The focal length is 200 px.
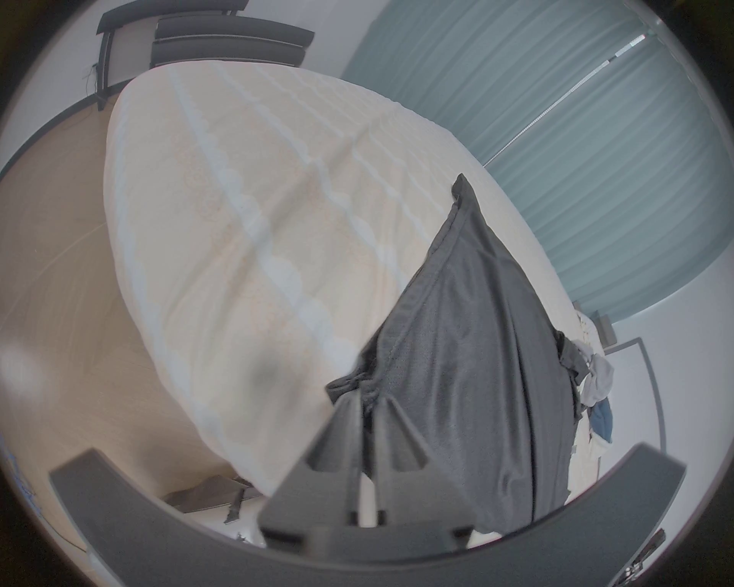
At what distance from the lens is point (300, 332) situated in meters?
0.095

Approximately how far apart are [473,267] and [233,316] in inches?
8.97

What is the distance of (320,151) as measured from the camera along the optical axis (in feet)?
0.537

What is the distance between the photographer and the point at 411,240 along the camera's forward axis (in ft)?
0.566

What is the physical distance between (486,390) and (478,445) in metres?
0.047

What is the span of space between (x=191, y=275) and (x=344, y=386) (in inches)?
3.77

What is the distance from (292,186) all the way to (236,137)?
7.8cm

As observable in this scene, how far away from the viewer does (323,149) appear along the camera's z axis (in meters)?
0.168

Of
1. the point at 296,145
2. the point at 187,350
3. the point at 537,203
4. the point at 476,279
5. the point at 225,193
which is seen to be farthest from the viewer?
the point at 537,203

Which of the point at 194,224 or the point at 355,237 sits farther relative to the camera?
the point at 355,237

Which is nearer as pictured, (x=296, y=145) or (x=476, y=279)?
(x=296, y=145)

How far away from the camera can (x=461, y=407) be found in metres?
0.125

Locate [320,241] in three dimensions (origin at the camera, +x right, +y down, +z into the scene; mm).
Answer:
(-29, -33, 124)

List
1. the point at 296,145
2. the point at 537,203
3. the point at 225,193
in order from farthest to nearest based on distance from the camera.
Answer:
the point at 537,203, the point at 296,145, the point at 225,193

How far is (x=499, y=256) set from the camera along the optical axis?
26.0 centimetres

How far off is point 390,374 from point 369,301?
0.046 metres

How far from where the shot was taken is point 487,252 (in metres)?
0.243

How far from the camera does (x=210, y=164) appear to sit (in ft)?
0.332

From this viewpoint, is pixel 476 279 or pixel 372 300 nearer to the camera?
pixel 372 300

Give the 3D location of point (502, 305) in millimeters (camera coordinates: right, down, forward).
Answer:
(156, 14, 198)

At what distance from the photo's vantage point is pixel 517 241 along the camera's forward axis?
457 millimetres

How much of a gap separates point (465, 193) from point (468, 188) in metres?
0.013

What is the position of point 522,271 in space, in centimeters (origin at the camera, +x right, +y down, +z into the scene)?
(29.7, -4.1, 31.6)
